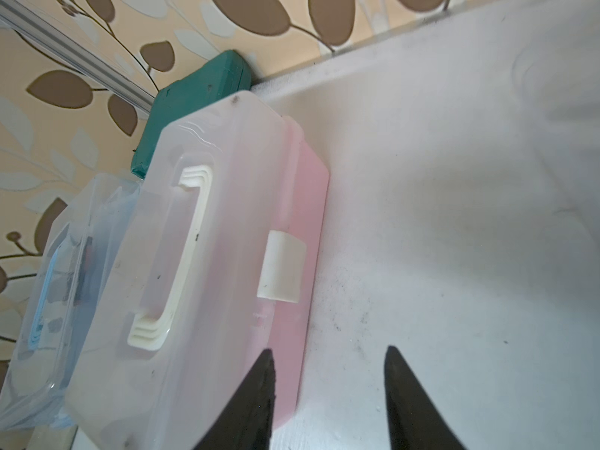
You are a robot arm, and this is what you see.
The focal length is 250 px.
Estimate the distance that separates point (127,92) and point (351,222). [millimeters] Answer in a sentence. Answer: Measured point to point, point (127,92) and point (351,222) are 643 mm apart.
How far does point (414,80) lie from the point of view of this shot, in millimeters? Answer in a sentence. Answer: The range from the camera to point (414,80) is 265 mm.
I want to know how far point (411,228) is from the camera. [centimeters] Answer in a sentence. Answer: From the lens, point (411,228) is about 21.8 cm away.
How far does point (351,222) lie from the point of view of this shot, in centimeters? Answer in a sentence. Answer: From the lens, point (351,222) is about 25.4 cm away.
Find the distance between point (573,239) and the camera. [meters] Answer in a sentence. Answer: In this image, the depth of point (573,239) is roughly 0.154 m.
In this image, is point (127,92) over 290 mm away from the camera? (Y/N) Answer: Y
